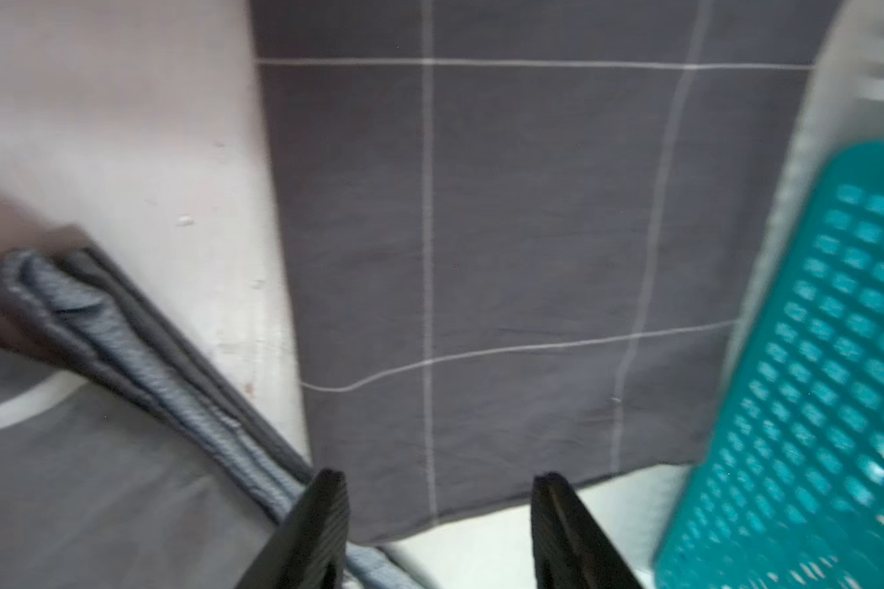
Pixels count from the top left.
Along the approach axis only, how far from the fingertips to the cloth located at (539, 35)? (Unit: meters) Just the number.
0.079

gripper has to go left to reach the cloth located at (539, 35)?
no

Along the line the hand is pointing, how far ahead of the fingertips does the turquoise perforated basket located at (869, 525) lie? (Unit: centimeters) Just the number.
4.0

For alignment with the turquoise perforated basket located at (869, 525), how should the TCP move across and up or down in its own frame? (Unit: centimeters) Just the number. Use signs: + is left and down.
[-16.0, 7.2]

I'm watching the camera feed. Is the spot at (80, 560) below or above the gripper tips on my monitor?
below

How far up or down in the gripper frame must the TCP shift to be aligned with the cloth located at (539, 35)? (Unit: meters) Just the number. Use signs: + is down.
-0.082

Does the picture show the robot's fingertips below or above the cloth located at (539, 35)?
below

